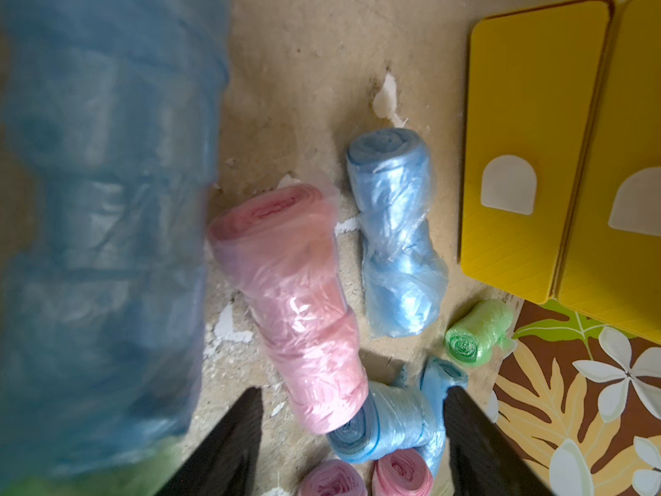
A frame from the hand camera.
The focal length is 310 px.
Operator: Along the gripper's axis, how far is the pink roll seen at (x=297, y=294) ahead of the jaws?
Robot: 2.1 centimetres
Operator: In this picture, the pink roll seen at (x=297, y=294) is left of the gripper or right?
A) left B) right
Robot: A)
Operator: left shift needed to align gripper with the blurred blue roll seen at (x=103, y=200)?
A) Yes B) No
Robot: A)
